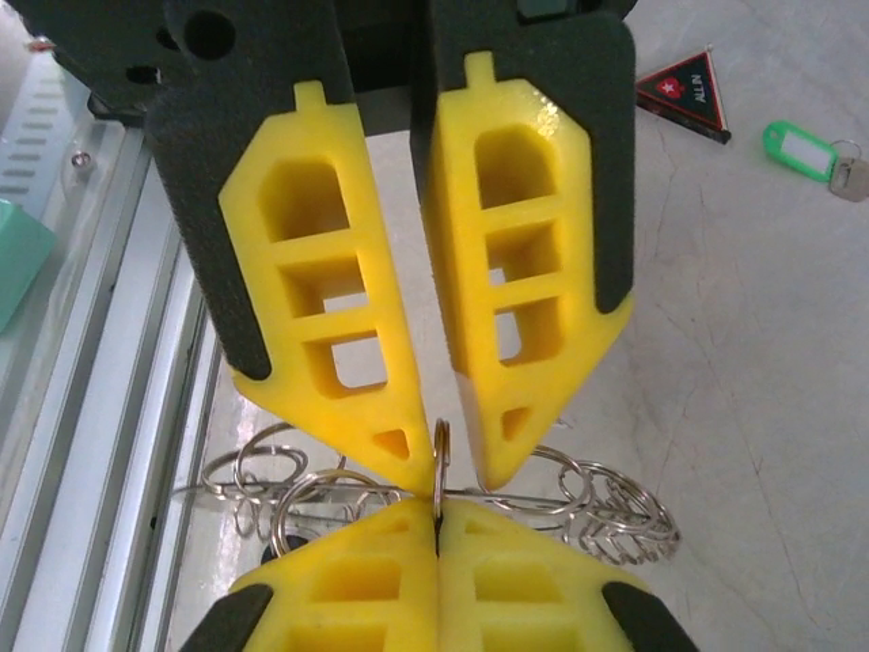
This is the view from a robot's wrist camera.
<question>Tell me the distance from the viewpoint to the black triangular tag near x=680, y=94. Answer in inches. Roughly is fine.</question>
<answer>Roughly 12 inches.</answer>
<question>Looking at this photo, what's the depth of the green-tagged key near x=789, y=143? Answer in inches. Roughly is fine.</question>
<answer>Roughly 12 inches.</answer>
